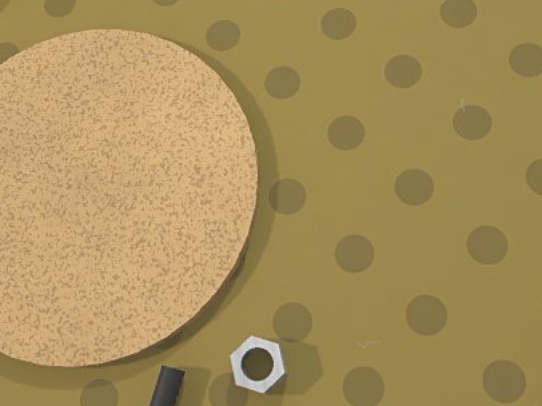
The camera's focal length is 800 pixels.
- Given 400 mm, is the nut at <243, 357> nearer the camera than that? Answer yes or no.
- Yes.
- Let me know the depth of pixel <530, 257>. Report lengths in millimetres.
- 211 mm.
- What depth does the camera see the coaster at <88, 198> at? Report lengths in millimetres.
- Estimated at 229 mm.
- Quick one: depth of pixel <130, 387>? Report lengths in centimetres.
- Its depth is about 22 cm.
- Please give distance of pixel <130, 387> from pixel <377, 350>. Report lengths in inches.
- 3 in
